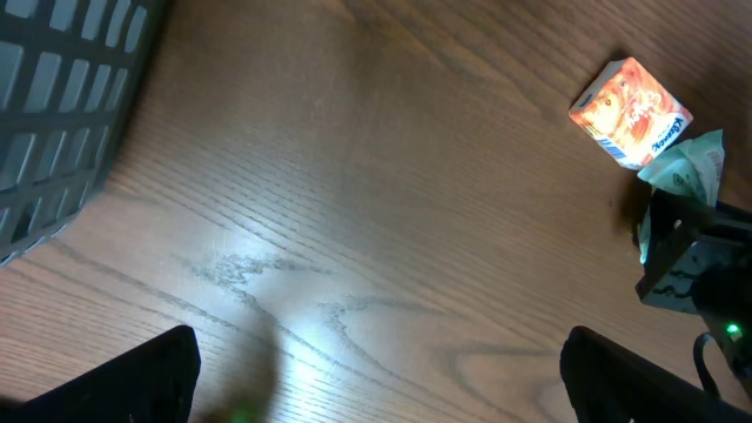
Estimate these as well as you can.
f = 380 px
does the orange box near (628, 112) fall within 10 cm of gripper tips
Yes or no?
No.
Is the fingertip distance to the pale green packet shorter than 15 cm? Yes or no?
No.
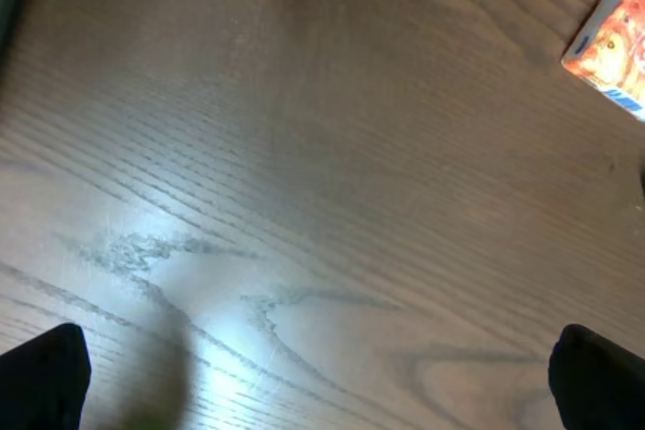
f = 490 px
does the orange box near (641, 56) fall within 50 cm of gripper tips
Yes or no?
Yes.
